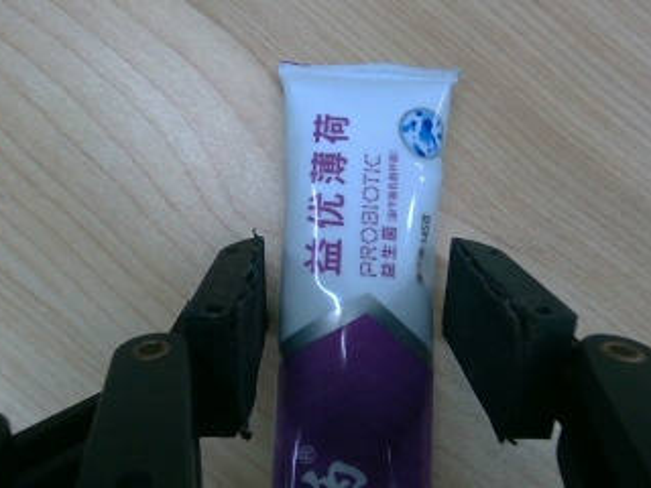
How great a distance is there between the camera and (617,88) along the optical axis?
126mm

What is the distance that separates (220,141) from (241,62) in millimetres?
24

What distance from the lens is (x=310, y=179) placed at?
9.9 centimetres

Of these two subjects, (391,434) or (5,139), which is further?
(5,139)

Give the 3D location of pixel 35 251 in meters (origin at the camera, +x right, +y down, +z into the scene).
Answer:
(-0.074, 0.002, 0.111)

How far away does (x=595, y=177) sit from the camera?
12.1cm

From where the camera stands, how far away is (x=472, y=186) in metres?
0.119

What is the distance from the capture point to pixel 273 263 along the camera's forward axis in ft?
0.370

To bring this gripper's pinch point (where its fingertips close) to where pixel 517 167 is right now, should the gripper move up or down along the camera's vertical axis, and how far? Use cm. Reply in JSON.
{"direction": "up", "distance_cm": 2.7}

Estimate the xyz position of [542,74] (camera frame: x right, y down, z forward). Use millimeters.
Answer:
(61, -48, 125)

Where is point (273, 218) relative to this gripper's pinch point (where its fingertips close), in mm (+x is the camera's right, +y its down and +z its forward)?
(-21, -13, 3)

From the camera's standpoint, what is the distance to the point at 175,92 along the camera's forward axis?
119 mm

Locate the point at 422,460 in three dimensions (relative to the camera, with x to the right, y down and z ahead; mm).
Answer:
(20, 45, 91)

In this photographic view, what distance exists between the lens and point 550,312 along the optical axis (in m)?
0.068

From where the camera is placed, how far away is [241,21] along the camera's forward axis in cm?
12.3

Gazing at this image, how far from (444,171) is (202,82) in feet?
0.230

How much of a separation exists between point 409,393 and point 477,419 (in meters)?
0.029

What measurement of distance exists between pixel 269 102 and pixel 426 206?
0.052 metres

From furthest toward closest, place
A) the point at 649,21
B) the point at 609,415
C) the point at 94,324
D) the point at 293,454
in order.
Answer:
the point at 649,21
the point at 94,324
the point at 293,454
the point at 609,415

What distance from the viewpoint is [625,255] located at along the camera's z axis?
0.119 meters

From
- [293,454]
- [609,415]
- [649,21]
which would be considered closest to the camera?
[609,415]

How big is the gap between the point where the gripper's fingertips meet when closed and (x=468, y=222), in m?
0.034

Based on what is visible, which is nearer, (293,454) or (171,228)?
(293,454)

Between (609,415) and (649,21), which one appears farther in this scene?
(649,21)

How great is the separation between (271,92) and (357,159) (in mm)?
37

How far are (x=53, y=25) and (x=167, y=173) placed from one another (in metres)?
0.054

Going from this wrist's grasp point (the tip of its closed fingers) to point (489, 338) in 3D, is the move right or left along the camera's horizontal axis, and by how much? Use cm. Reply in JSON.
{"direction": "right", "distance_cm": 2.2}
